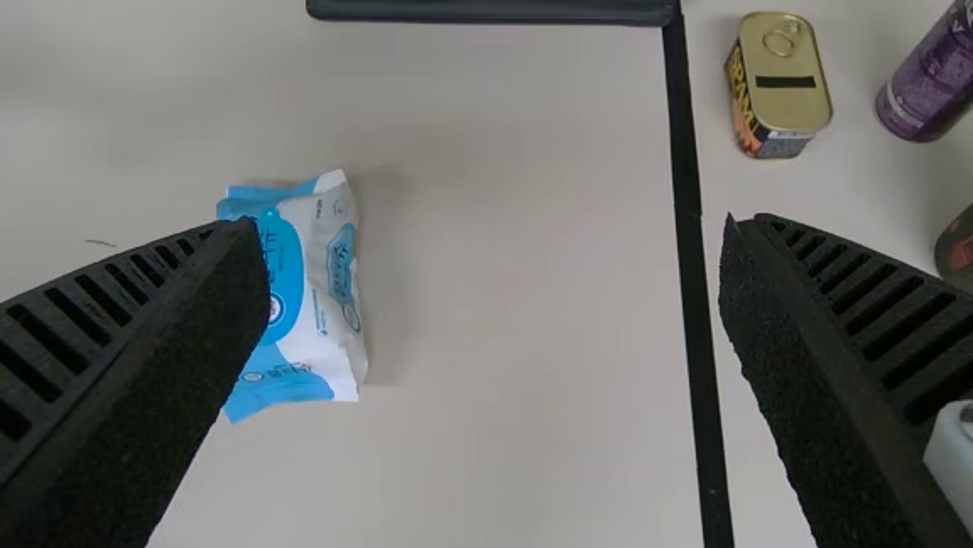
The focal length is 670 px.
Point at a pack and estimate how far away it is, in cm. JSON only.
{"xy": [304, 295], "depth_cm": 38.4}
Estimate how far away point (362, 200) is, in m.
0.473
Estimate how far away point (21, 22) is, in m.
0.533
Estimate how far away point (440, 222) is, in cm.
46.6
